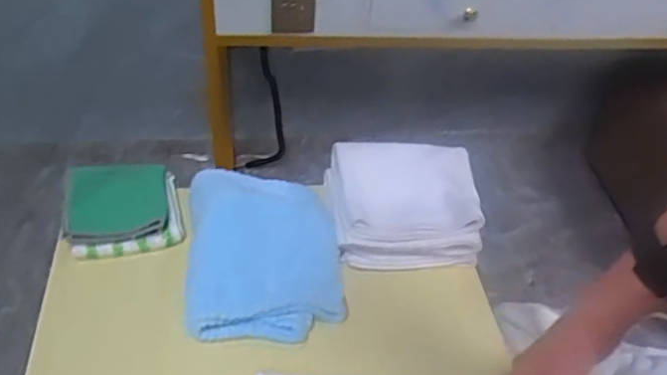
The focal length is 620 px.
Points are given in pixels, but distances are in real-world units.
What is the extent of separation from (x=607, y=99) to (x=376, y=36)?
1122 millimetres

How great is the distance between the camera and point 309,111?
6.160 ft

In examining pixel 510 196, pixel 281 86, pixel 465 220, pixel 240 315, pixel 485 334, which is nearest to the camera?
pixel 240 315

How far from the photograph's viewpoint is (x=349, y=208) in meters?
0.727

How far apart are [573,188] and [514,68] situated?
1.394 feet

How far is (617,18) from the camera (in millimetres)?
1313

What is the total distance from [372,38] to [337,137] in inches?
27.69

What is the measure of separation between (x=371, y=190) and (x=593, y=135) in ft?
5.023

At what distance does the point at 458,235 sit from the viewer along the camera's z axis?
0.730m

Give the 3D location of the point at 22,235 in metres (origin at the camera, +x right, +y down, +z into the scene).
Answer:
(-0.816, 0.125, 1.580)

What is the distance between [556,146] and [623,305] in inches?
63.82

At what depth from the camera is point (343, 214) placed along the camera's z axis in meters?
0.731

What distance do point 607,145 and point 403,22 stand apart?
108.5 centimetres

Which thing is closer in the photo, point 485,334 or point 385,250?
point 385,250

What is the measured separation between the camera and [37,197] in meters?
1.890

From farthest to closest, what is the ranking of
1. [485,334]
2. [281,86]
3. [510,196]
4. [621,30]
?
1. [510,196]
2. [281,86]
3. [621,30]
4. [485,334]

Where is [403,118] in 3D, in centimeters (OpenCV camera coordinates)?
(21.7, -21.5, 195.2)

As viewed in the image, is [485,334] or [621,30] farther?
[621,30]

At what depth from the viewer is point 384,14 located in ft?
4.151

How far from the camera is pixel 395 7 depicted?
4.168ft

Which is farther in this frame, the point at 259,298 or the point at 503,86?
the point at 503,86

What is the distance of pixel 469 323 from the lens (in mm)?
865

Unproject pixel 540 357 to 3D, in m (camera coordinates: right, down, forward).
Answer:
(0.186, 0.154, 0.570)
